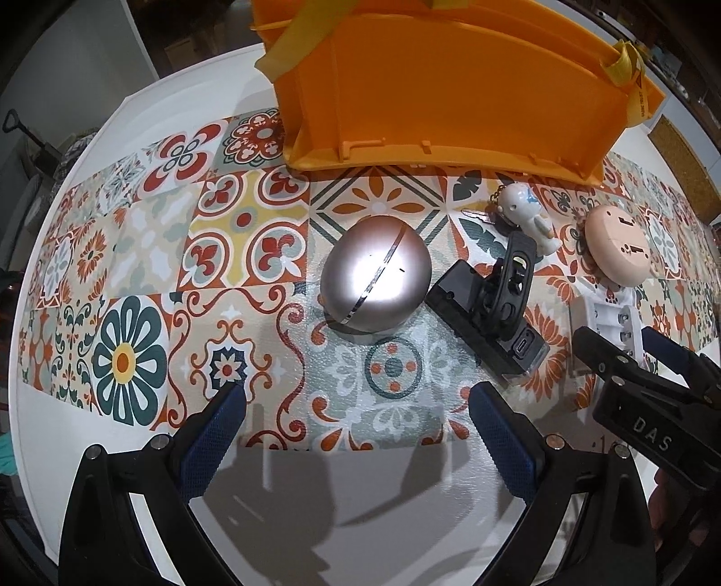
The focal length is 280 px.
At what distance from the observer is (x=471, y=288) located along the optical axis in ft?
0.430

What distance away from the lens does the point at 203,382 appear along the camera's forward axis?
0.139 meters

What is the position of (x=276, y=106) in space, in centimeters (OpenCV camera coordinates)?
(-8.2, -20.4, 21.9)

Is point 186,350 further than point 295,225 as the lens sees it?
No

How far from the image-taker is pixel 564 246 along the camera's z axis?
6.43 inches

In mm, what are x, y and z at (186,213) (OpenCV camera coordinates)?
(-133, -73, 177)

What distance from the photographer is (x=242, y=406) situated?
0.105 metres

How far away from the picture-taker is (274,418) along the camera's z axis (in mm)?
134

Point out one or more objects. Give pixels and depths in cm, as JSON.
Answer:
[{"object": "metallic egg-shaped case", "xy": [376, 272], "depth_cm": 12.6}, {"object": "orange bin", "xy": [450, 90], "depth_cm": 12.0}]

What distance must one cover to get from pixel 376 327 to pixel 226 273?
10.0 cm

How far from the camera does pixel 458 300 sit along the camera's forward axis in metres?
0.129

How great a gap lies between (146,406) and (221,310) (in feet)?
0.283

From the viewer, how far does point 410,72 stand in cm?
10.8

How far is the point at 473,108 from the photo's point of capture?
0.436 ft

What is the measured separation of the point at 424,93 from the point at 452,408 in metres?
0.180

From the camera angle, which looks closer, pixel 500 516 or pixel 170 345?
pixel 500 516
